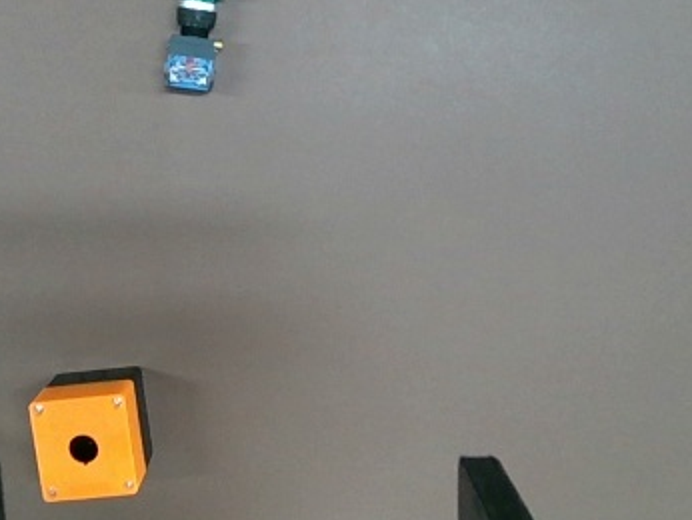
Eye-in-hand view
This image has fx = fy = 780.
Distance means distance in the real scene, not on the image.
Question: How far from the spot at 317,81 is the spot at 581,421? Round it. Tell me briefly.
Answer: It's about 35 cm.

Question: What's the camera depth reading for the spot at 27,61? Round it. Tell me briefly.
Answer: I'd estimate 57 cm.

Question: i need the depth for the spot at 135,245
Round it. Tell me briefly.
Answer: It's roughly 61 cm from the lens.

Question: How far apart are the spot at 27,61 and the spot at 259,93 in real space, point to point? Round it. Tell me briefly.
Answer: Straight line: 18 cm.

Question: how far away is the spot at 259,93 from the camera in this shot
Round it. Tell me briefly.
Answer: It's 59 cm away.

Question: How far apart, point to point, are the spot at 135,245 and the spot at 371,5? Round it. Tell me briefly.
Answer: roughly 26 cm

